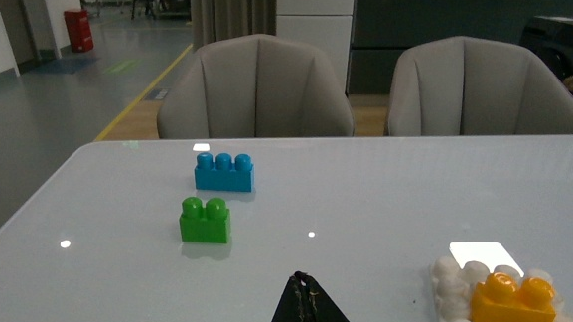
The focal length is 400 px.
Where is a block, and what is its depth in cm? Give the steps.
Pixel: (222, 175)
Edge pixels: (195, 170), (252, 173)
Size in the image = √((252 - 195)² + (173 - 170)²) = 57 px
True size ≈ 9.5 cm
Distance from the camera = focal length × true size / size in the image = 400 × 9.5 / 57 = 66.7 cm
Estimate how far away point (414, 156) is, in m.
0.800
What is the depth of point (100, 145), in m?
0.865
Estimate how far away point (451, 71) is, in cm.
100.2
